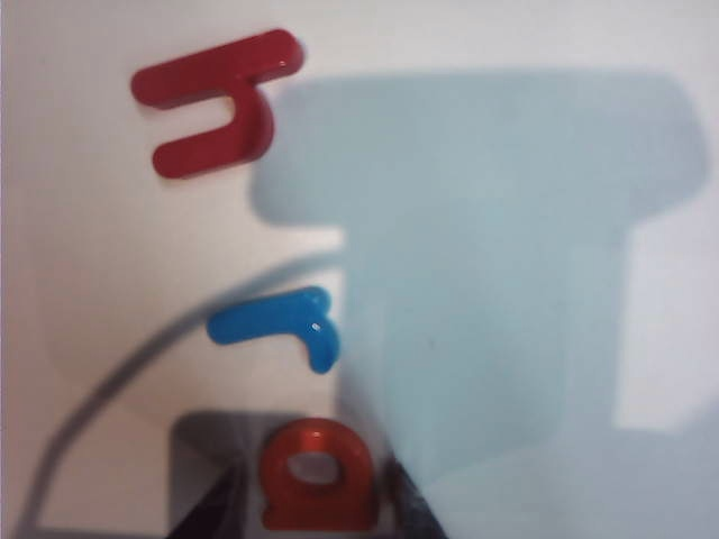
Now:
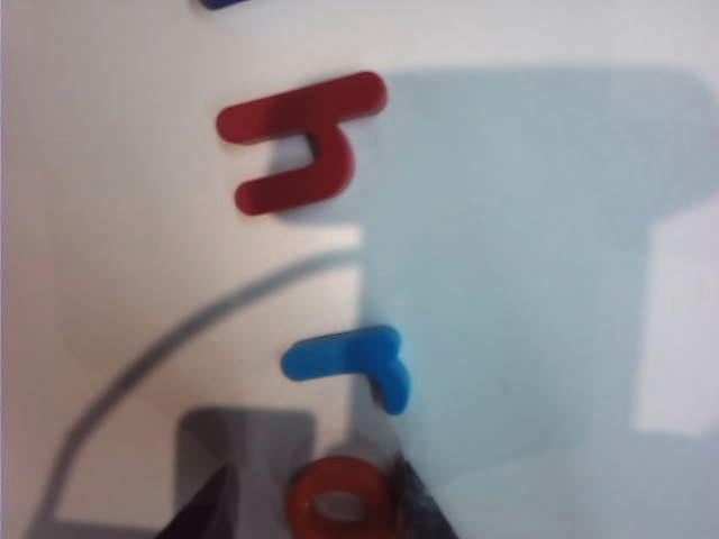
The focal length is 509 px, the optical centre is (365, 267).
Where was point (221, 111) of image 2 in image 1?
[135, 74]
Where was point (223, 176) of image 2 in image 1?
[143, 142]
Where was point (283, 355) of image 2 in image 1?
[210, 319]
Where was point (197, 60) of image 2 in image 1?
[112, 26]
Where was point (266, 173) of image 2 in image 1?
[183, 135]
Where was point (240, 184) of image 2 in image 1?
[157, 147]
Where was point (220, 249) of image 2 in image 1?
[144, 217]
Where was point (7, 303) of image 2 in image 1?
out of view
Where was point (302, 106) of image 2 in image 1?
[215, 65]
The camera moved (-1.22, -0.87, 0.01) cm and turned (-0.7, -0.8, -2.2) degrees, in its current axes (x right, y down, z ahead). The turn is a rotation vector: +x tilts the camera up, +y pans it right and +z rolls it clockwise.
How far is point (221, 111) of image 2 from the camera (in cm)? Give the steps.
Same point in image 1: (135, 74)
Lens distortion: small
Corrected for the turn = (135, 74) rotated by (0.7, 0.8, 2.2) degrees = (150, 59)
Shift in x = 150 − 221 = -71 px
Pixels from centre = 150 − 365 = -215 px
Depth = (focal length × move right − pixels from centre × move ahead) ÷ shift = (509 × (-1.22) − (-215) × 0.01) ÷ (-71) = (-620.98 − (-2.15)) ÷ (-71) = -618.83 ÷ (-71) = 8.7 cm
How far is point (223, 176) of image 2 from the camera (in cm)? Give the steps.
Same point in image 1: (143, 142)
Lens distortion: small
Corrected for the turn = (143, 142) rotated by (0.7, 0.8, 2.2) degrees = (156, 128)
Shift in x = 156 − 223 = -67 px
Pixels from centre = 156 − 365 = -209 px
Depth = (focal length × move right − pixels from centre × move ahead) ÷ shift = (509 × (-1.22) − (-209) × 0.01) ÷ (-67) = (-620.98 − (-2.09)) ÷ (-67) = -618.89 ÷ (-67) = 9.2 cm
